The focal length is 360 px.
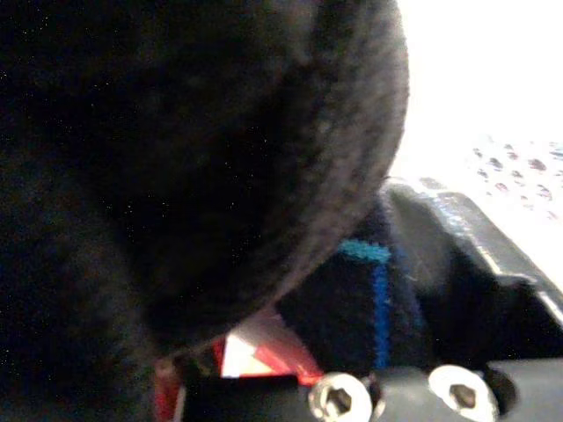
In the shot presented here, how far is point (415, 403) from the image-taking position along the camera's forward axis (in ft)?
0.172

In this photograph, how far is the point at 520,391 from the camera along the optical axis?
55mm

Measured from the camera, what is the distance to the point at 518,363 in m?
0.058
